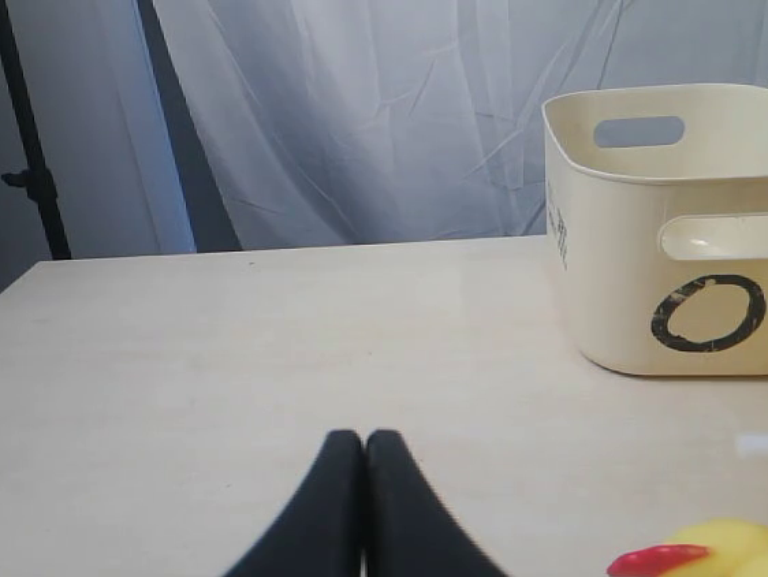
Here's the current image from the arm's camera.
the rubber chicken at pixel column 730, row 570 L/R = right
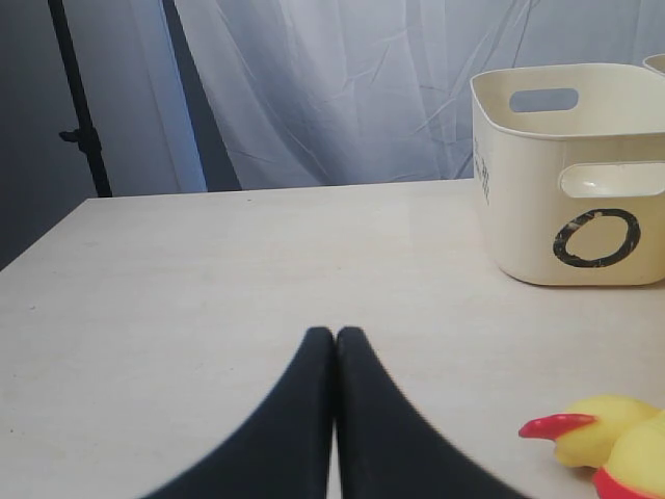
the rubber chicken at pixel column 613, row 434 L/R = right
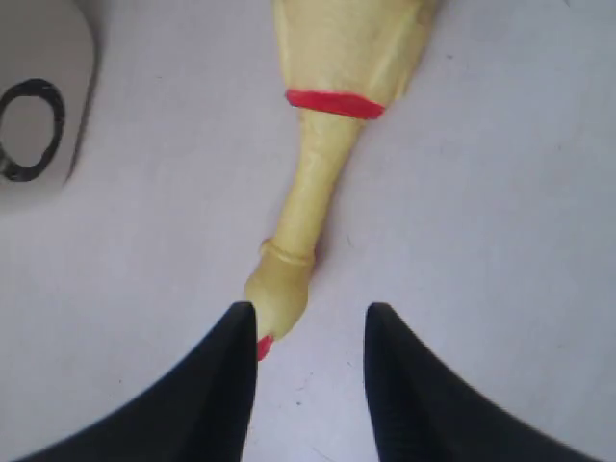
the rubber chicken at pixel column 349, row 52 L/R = right
